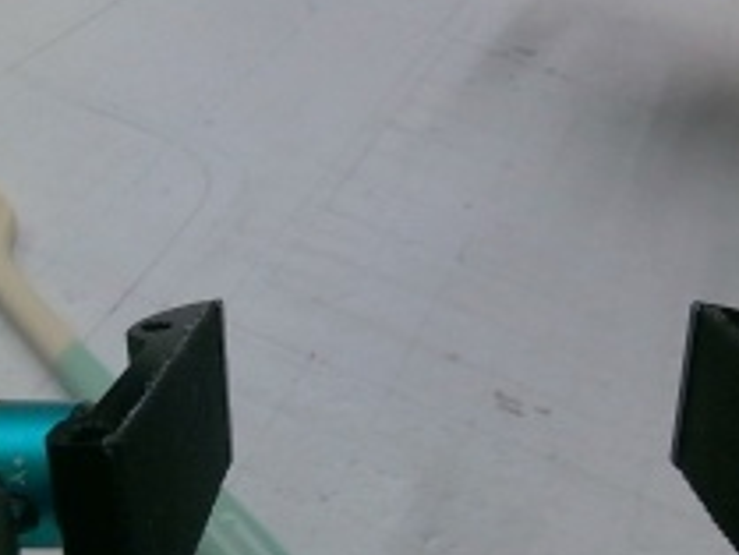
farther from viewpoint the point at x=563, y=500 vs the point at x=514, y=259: the point at x=514, y=259
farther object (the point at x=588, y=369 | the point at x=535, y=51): the point at x=535, y=51
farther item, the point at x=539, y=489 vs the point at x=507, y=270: the point at x=507, y=270
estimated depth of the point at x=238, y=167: 27.1 cm
